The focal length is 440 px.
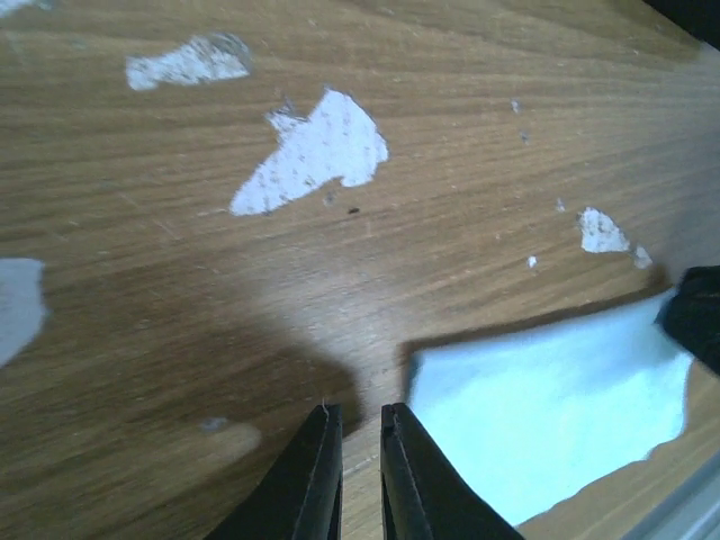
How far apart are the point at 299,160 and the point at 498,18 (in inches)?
2.34

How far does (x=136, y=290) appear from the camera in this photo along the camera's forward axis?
73 mm

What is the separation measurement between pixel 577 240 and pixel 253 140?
0.324ft

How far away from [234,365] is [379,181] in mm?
47

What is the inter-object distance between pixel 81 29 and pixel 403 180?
0.061m

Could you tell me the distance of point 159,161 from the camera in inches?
2.79

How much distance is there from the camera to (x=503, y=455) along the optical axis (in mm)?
129

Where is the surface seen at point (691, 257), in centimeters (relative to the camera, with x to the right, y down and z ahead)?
(12.7, -0.7, 16.7)

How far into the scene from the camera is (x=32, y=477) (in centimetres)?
7.0

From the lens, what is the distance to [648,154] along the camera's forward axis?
0.140m

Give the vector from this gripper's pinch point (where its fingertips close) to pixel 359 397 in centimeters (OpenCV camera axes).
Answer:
(-0.1, -0.6, 0.5)

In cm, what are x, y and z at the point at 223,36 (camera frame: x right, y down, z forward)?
(-2.2, -3.9, 7.2)

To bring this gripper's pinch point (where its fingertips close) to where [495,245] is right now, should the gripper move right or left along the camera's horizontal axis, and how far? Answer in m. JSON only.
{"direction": "right", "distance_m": 0.034}

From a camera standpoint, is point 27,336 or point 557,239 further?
point 557,239

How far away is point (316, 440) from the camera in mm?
75

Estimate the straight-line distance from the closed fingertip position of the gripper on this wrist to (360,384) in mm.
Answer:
10

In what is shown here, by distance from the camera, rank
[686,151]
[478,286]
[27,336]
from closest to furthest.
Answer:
1. [27,336]
2. [478,286]
3. [686,151]

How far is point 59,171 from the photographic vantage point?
0.212 ft

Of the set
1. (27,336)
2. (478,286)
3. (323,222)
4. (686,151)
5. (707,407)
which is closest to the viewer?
(27,336)

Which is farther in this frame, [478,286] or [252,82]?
[478,286]

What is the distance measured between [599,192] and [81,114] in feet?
0.427

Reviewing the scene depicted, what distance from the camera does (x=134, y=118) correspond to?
0.068 m

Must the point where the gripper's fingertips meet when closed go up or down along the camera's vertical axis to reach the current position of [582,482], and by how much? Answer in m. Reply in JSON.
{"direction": "down", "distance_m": 0.040}

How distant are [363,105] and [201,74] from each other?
0.101ft

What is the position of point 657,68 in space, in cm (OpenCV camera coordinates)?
(9.2, -6.3, 13.3)

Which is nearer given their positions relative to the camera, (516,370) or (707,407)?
(516,370)

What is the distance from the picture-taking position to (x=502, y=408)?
0.124 metres
